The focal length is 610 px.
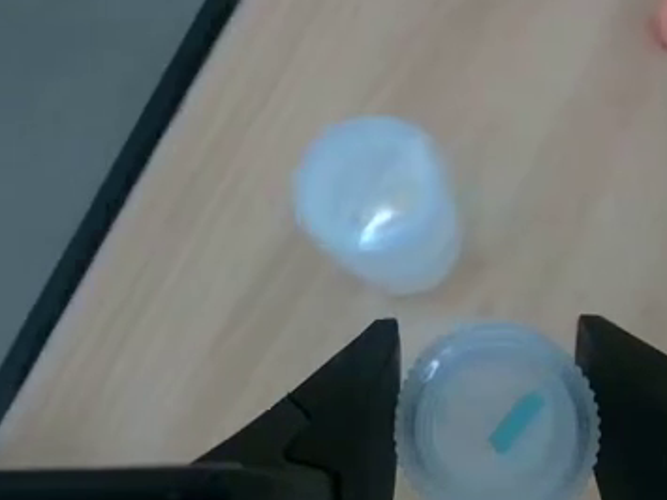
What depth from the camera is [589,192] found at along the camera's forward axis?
0.17 meters

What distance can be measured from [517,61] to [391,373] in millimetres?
135

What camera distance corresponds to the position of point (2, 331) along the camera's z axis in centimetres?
129.7

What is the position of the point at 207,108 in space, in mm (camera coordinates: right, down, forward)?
(-41, -47, 209)

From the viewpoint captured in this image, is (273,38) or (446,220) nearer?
(446,220)

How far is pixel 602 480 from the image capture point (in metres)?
0.09

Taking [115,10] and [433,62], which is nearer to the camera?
[433,62]

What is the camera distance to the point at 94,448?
0.650ft

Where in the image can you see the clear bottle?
[376, 226]

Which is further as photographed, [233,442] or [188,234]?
[188,234]

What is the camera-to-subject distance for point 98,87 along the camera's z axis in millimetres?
1338

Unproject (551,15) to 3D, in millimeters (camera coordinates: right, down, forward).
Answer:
(70, -75, 187)

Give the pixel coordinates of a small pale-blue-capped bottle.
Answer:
(496, 429)

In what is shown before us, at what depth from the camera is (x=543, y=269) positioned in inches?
6.77

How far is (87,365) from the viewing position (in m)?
0.20

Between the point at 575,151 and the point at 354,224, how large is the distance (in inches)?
3.48

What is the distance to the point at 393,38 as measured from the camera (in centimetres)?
19.8

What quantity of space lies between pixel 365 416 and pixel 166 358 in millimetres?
135

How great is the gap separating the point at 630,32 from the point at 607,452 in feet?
0.49
